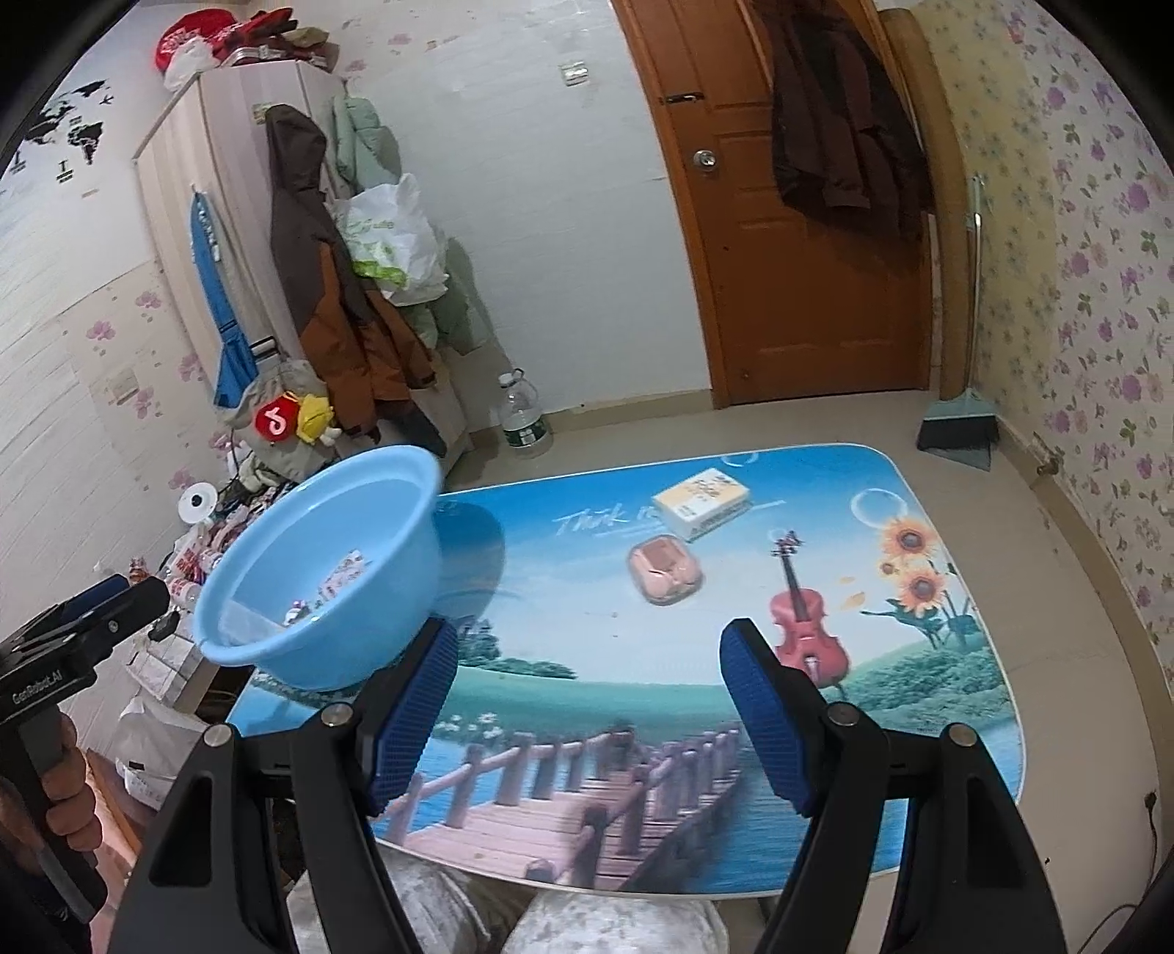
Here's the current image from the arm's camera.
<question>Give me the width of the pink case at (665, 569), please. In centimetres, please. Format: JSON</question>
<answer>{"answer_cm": 4.3}</answer>
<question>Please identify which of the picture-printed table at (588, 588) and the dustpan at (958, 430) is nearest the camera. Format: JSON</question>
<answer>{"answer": "picture-printed table"}</answer>
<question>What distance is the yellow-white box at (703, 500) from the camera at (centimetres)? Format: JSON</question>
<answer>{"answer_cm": 33.3}</answer>
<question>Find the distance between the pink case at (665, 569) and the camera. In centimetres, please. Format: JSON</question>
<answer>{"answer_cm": 28.2}</answer>
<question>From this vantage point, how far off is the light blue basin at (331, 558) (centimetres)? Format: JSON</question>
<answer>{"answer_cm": 40.2}</answer>
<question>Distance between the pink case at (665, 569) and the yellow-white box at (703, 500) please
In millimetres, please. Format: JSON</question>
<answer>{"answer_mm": 78}</answer>
